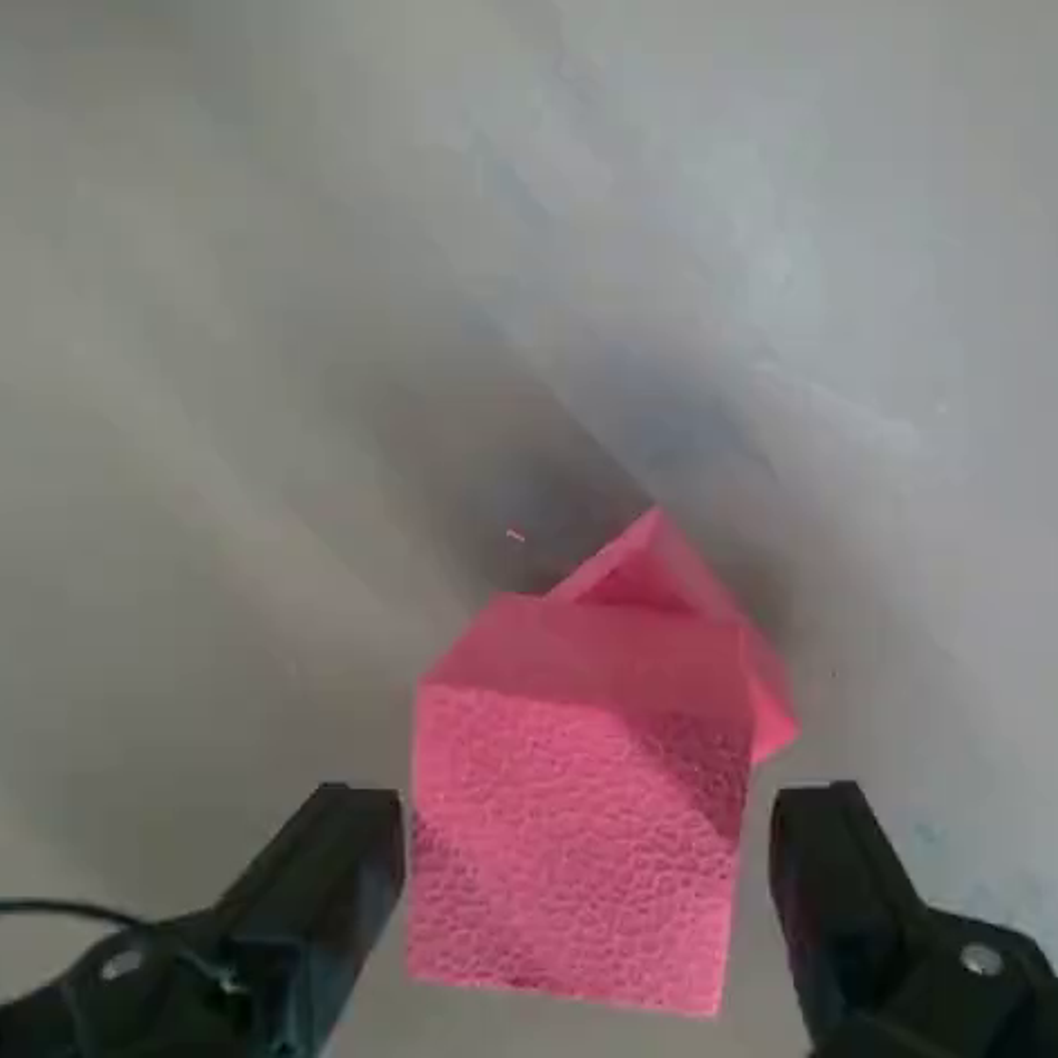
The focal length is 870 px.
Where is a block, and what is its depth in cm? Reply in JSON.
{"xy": [583, 731], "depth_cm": 14.6}
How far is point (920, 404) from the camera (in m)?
0.253
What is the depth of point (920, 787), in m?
0.275
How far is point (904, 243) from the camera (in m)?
0.245
